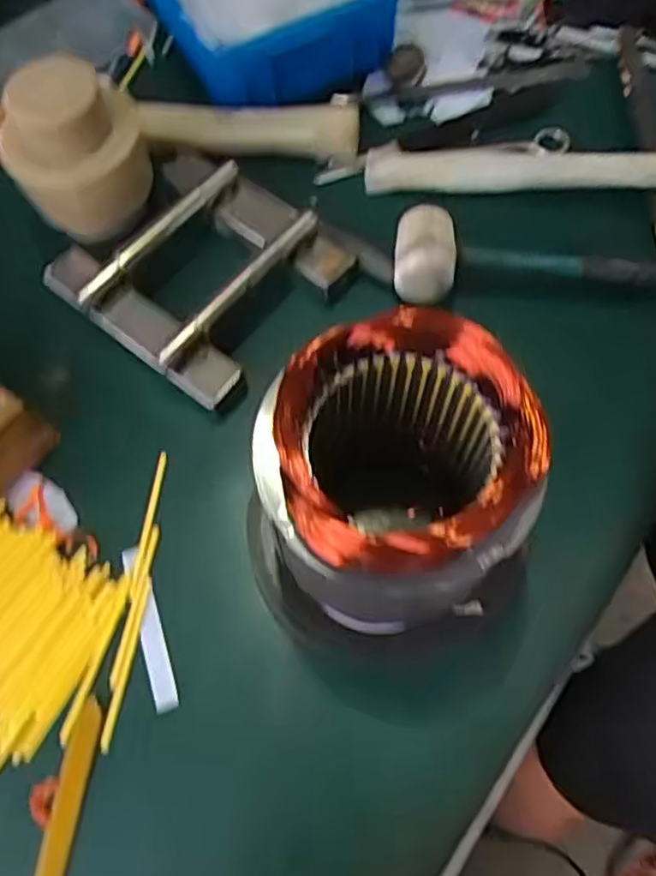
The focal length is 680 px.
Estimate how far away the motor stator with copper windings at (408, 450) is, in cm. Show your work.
Endpoints: (400, 307), (400, 633)
True size ≈ 19.5 cm
Size in the image = 633 - 307 = 326 px
Depth = focal length * true size / size in the image = 680 * 19.5 / 326 = 40.7 cm
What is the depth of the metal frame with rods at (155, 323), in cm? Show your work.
Endpoints: (276, 196), (127, 351)
True size ≈ 18.2 cm
Size in the image = sqrt((276 - 127)^2 + (351 - 196)^2) = 215 px
Depth = focal length * true size / size in the image = 680 * 18.2 / 215 = 57.6 cm
